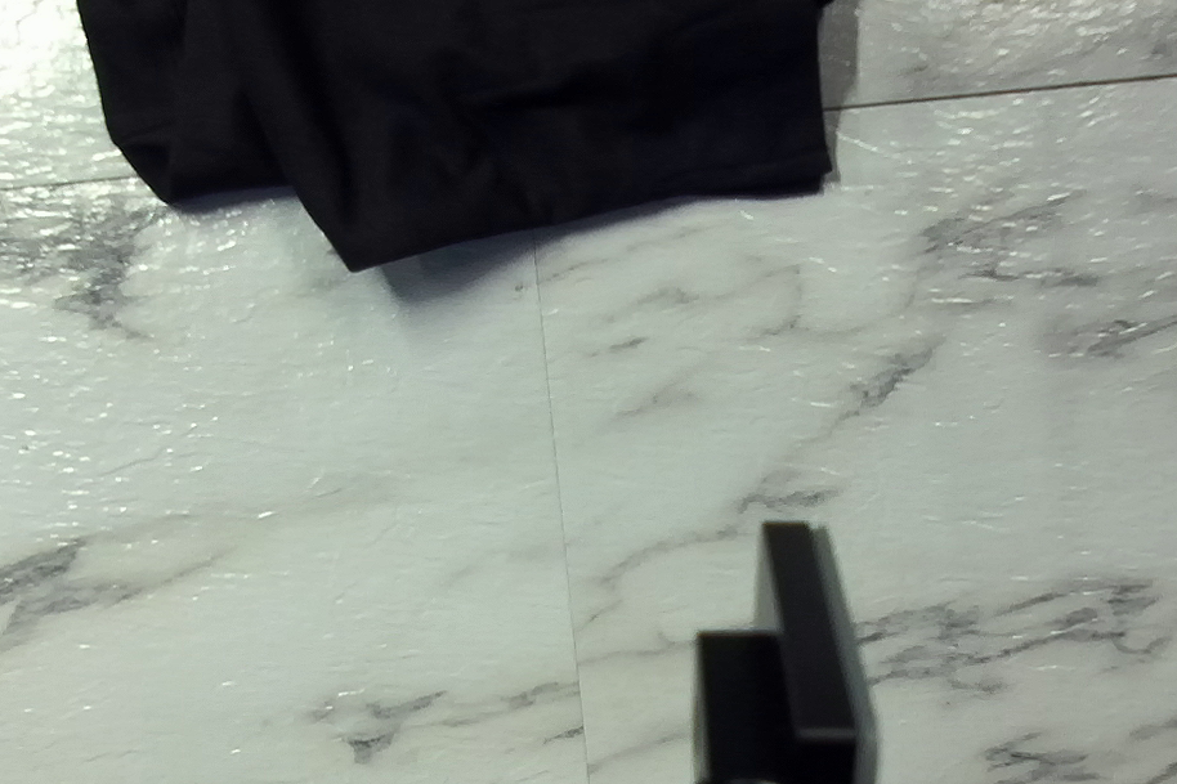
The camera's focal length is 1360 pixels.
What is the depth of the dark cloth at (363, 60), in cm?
44.5
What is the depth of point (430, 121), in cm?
44.1
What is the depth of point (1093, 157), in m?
0.457
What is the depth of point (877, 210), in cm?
45.9
